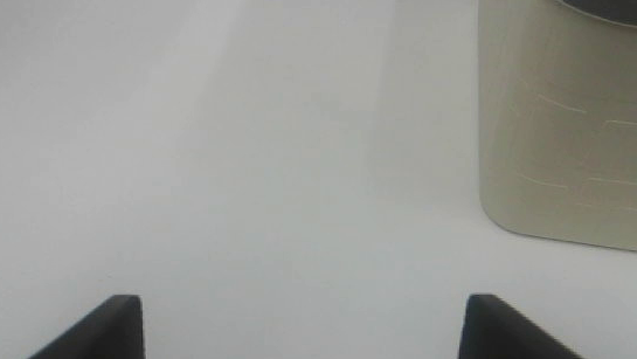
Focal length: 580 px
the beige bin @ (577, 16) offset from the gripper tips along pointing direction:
18.6 cm.
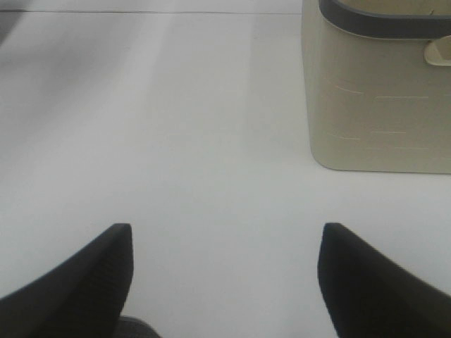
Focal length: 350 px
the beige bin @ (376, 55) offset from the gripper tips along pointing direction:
19.9 cm.
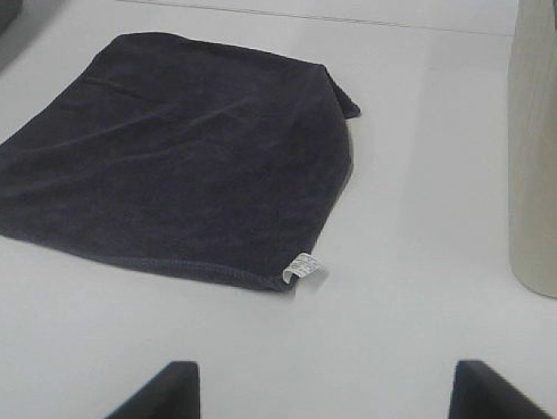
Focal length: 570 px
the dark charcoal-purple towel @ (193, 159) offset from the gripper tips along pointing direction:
42.0 cm.
